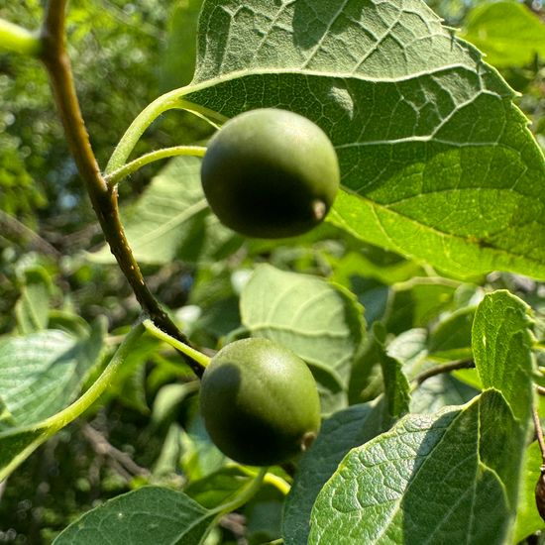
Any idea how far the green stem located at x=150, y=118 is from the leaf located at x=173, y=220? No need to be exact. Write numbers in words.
five centimetres
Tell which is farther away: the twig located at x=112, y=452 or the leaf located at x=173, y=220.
the twig
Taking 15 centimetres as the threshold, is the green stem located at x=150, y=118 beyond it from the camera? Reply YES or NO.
NO
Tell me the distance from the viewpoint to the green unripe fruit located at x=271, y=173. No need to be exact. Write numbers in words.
eight centimetres
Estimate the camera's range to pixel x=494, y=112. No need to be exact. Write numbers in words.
nine centimetres
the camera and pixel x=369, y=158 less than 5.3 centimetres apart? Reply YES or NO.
NO
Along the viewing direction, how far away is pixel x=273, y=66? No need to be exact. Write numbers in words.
nine centimetres
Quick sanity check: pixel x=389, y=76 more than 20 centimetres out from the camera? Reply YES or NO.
NO
